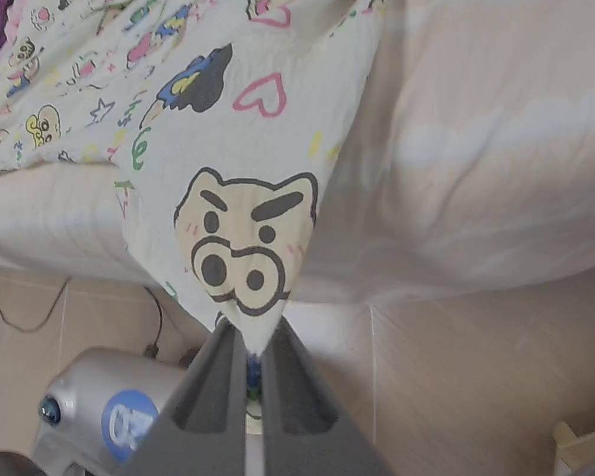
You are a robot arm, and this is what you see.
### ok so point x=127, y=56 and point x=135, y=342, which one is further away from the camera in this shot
Looks like point x=135, y=342.

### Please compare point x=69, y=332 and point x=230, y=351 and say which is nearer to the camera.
The closer one is point x=230, y=351.

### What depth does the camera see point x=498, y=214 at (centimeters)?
14.5 cm from the camera.

